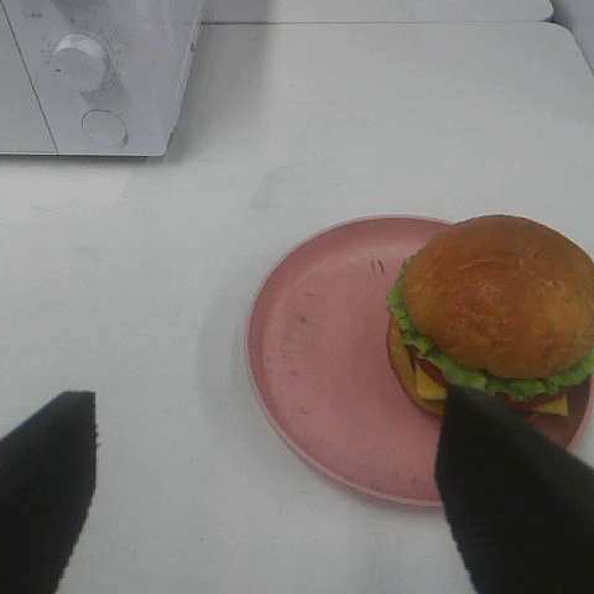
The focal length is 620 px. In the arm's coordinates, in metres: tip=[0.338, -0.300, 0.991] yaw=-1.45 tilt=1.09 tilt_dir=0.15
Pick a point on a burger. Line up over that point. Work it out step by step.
Burger: pixel (498, 316)
Spot straight below the gripper: below the picture
Error right in the picture ≈ 0.113 m
Error up in the picture ≈ 0.132 m
Picture right, in the arm's axes = (cos(yaw), sin(yaw)) = (cos(-1.45), sin(-1.45)) = (0.121, -0.993)
Picture up, in the arm's axes = (-sin(yaw), cos(yaw)) = (0.993, 0.121)
Move = error right × picture right + error up × picture up = 0.113 × (0.121, -0.993) + 0.132 × (0.993, 0.121) = (0.145, -0.096) m
Goal = tip + move = (0.338, -0.300) + (0.145, -0.096) = (0.483, -0.396) m
Distance to move = √(0.145² + (-0.096)²) = 0.174 m
Lined up before the move (within 0.02 m)? 0.174 ≥ 0.02, so no
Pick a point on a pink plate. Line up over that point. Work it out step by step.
Pink plate: pixel (331, 358)
Spot straight below the gripper: below the picture
Error right in the picture ≈ 0.038 m
Error up in the picture ≈ 0.169 m
Picture right, in the arm's axes = (cos(yaw), sin(yaw)) = (cos(-1.45), sin(-1.45)) = (0.121, -0.993)
Picture up, in the arm's axes = (-sin(yaw), cos(yaw)) = (0.993, 0.121)
Move = error right × picture right + error up × picture up = 0.038 × (0.121, -0.993) + 0.169 × (0.993, 0.121) = (0.172, -0.017) m
Goal = tip + move = (0.338, -0.300) + (0.172, -0.017) = (0.510, -0.317) m
Distance to move = √(0.172² + (-0.017)²) = 0.173 m
Lined up before the move (within 0.02 m)? 0.173 ≥ 0.02, so no
